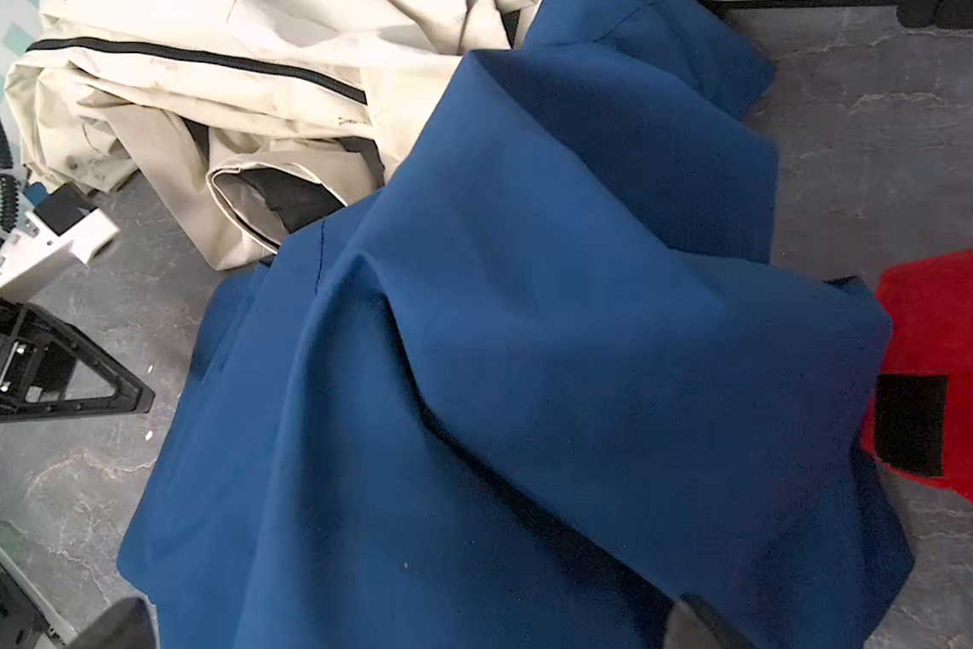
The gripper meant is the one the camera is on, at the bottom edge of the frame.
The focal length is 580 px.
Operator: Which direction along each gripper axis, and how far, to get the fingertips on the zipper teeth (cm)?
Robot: left: 6.9 centimetres / up: 4.2 centimetres / forward: 40.1 centimetres
